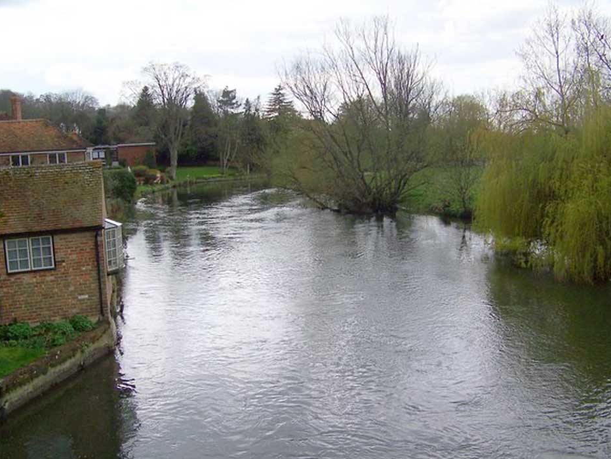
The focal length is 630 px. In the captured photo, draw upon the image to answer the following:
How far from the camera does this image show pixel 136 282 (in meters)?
21.8

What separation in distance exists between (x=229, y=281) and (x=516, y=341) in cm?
1008

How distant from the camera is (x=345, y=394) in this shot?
12460mm

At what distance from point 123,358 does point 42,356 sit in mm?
2177

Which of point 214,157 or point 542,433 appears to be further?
point 214,157

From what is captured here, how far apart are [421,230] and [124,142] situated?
47927mm

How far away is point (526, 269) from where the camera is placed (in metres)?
22.0

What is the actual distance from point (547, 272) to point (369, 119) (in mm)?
19634

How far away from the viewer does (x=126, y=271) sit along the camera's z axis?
930 inches

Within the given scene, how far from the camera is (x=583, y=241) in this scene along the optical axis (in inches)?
756

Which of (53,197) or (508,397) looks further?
(53,197)

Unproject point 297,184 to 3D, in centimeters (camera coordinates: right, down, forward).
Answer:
(-55, -300, 4256)

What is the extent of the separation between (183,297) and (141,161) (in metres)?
52.9

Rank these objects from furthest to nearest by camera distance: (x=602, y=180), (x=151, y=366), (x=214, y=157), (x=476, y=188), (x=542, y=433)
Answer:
(x=214, y=157) → (x=476, y=188) → (x=602, y=180) → (x=151, y=366) → (x=542, y=433)

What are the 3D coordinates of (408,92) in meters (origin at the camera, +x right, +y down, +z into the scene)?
(6.44, -8.61, 39.74)

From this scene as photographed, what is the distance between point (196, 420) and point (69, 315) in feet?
15.9

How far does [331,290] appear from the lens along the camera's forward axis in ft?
66.2

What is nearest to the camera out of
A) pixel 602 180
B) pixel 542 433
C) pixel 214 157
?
pixel 542 433

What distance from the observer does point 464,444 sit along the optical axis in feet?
34.4

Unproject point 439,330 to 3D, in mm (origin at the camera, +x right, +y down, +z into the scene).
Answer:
(3380, 2545, 15958)

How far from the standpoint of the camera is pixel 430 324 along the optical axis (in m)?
16.4

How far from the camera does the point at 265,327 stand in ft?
54.6
